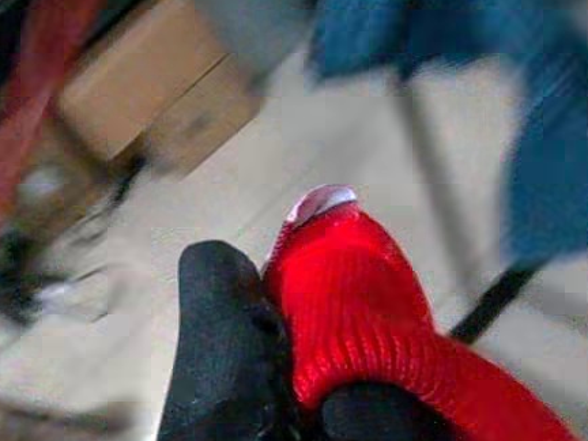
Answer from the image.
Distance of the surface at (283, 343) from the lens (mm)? 64
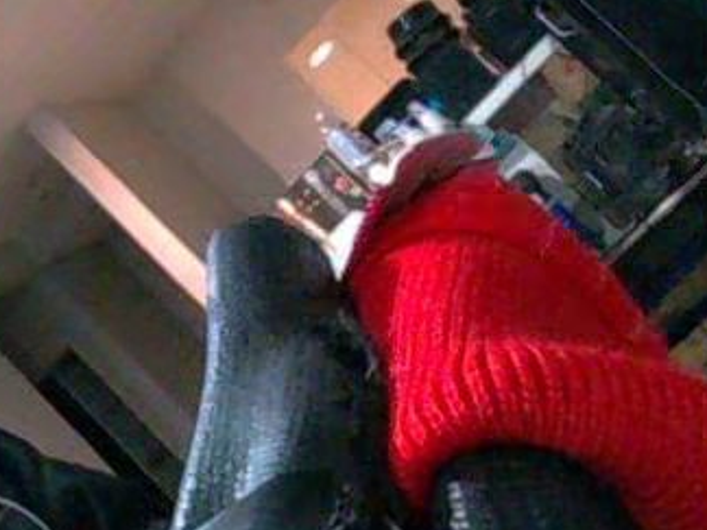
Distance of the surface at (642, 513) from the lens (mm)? 65
